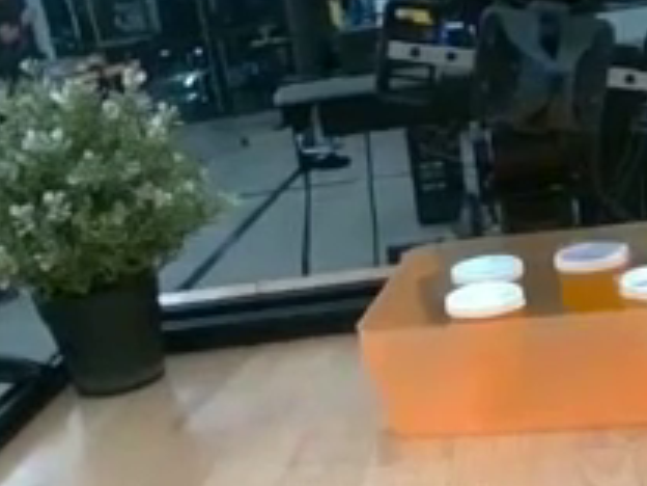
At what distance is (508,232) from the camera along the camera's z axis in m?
0.741

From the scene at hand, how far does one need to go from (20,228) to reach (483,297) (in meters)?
0.287

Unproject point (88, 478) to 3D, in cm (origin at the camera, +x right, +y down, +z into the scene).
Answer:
(-13.5, 13.7, 58.7)

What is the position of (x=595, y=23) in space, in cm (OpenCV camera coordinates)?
(14.6, -11.5, 54.3)

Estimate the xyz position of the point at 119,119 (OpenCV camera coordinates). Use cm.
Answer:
(-12.8, -7.6, 67.7)

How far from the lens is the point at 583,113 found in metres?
0.553

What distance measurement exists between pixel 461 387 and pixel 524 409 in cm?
3.6

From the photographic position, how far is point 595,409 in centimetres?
52.3

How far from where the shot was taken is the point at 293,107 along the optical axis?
4.162 feet

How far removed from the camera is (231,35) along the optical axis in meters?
4.617

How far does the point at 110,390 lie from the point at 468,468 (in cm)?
31.0

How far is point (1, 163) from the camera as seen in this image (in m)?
0.653

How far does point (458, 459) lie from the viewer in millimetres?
524

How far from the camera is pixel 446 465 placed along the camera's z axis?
0.519 m

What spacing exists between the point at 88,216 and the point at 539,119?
0.283m

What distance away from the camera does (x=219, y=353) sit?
76.9 cm
